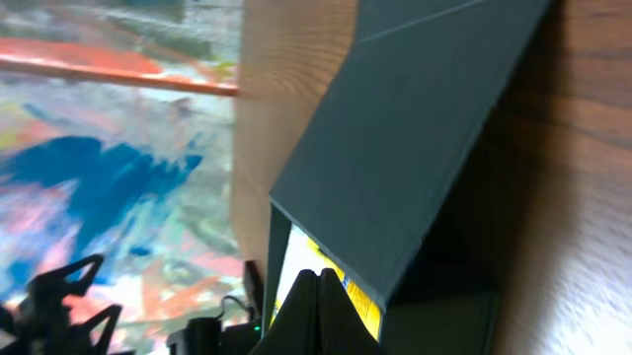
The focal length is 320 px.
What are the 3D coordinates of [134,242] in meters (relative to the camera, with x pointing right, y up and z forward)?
(-0.569, -0.211, 1.017)

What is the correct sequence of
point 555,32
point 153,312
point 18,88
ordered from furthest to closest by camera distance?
point 153,312 → point 18,88 → point 555,32

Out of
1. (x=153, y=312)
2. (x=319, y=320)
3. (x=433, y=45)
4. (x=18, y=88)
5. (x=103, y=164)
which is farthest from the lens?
(x=153, y=312)

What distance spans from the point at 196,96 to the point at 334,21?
0.675 m

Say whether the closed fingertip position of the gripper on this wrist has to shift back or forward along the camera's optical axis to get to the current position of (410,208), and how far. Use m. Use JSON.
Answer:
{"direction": "forward", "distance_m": 0.063}

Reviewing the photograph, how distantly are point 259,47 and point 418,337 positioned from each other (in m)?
0.655

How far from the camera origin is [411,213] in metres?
0.156

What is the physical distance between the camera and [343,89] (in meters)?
0.293

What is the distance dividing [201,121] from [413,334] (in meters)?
0.923

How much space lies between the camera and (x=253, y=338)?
54.1 cm

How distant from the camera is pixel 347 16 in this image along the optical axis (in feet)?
1.109

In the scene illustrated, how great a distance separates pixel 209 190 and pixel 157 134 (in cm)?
23.6

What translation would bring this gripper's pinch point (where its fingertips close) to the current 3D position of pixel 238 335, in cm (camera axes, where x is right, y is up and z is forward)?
(-12.6, -23.6, 44.5)

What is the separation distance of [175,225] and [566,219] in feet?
3.526

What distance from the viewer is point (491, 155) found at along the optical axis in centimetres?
18.5

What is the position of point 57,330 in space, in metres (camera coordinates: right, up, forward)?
(-0.319, -0.194, 0.396)

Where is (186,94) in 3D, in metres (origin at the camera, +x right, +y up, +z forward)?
(-0.365, 0.236, 0.919)

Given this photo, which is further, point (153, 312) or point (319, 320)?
point (153, 312)

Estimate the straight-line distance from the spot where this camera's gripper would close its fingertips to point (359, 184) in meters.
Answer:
0.116

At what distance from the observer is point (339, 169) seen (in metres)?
0.233

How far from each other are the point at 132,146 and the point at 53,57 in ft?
0.902

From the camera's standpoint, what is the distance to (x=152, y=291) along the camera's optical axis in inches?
43.31

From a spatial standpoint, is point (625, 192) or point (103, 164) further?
point (103, 164)

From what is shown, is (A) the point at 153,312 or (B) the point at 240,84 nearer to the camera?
(B) the point at 240,84

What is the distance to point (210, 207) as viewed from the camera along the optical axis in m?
1.071

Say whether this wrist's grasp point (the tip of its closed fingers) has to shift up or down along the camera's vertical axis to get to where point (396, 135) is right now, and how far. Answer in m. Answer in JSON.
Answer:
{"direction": "up", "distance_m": 0.060}

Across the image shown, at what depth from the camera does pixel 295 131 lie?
478 mm
